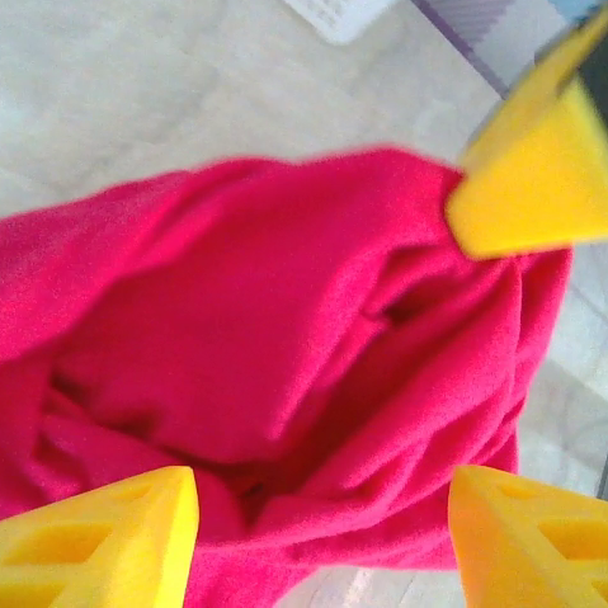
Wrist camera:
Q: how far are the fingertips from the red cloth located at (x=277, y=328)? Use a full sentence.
The straight-line distance between the gripper tips and the red cloth located at (x=277, y=328) is 44 millimetres.

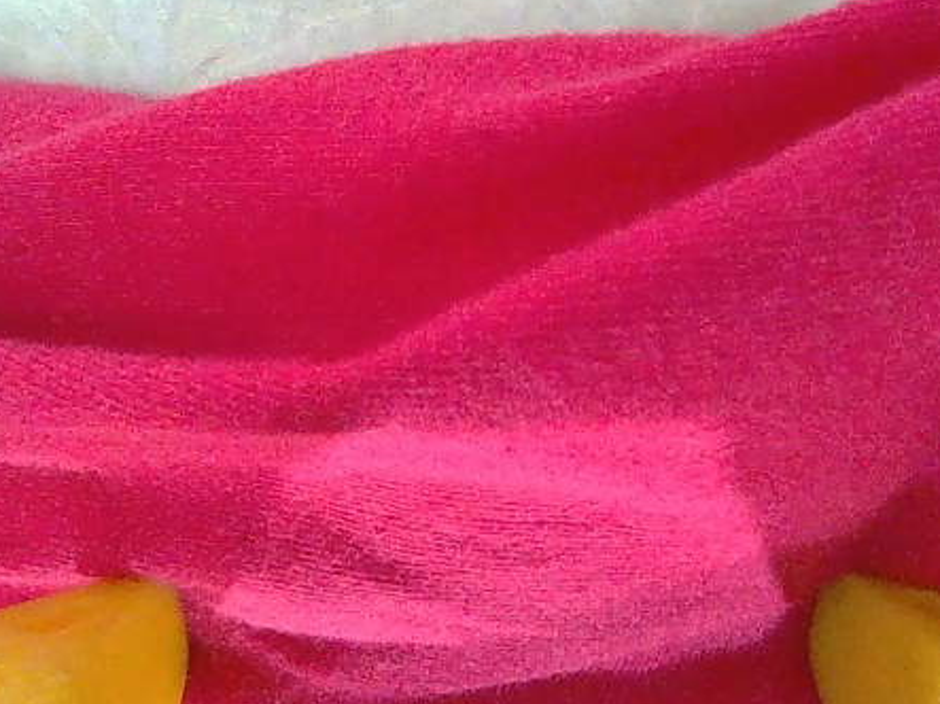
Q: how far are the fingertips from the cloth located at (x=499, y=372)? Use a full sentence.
The straight-line distance between the gripper tips and the cloth located at (x=499, y=372) is 31 millimetres.

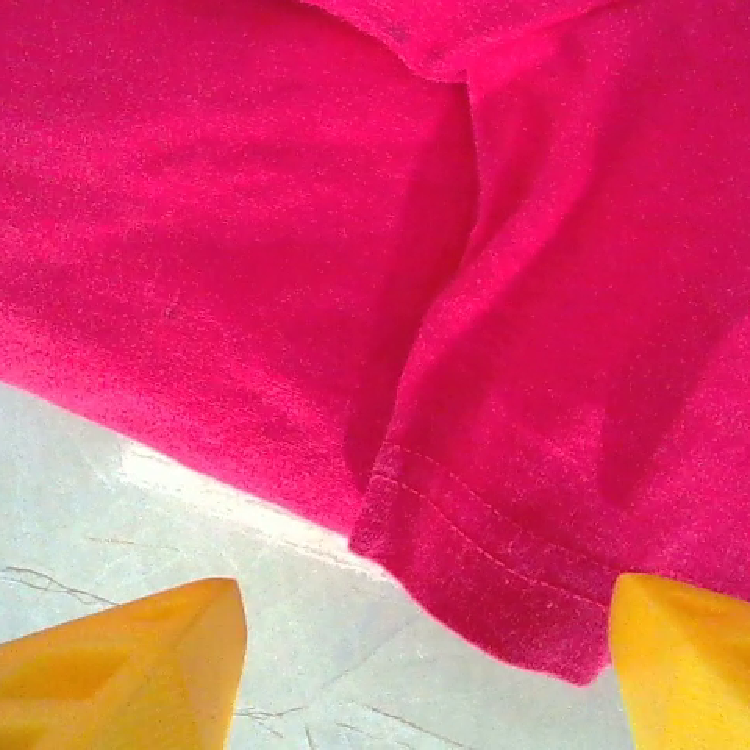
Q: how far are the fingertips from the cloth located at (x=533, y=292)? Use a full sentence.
The straight-line distance between the gripper tips and the cloth located at (x=533, y=292) is 66 millimetres.

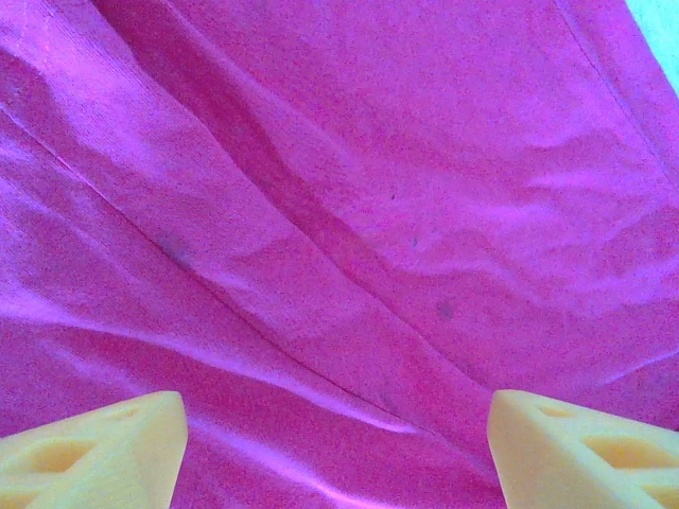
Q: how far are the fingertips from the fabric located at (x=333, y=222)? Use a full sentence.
The straight-line distance between the gripper tips and the fabric located at (x=333, y=222) is 88 millimetres.

